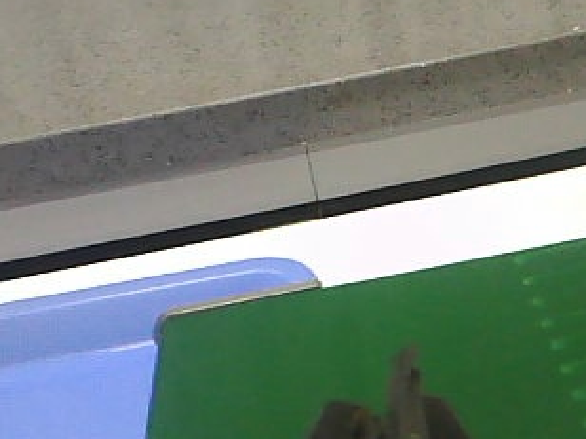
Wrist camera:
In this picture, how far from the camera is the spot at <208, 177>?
Approx. 0.608 meters
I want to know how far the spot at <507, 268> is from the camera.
Approx. 0.420 meters
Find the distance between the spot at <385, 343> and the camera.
Approx. 0.397 meters
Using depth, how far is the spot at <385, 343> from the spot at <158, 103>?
Approx. 0.261 meters
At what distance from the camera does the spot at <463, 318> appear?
Approx. 0.398 meters
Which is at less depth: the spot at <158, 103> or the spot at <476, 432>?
The spot at <476, 432>
